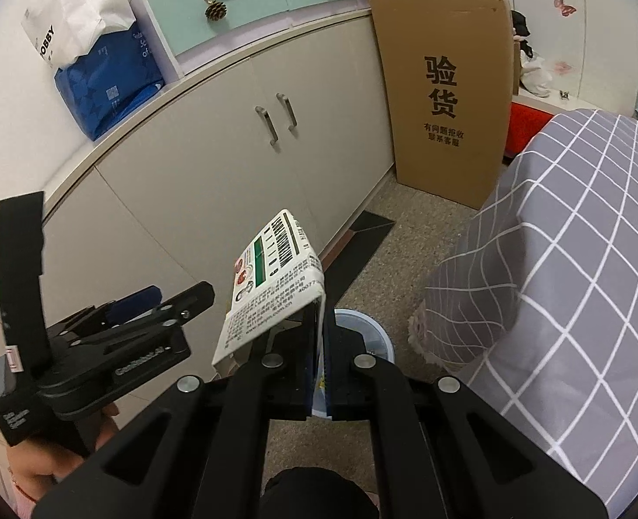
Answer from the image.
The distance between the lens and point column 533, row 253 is 11 centimetres.
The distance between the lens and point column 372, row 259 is 97 centimetres.
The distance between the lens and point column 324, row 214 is 87 centimetres.
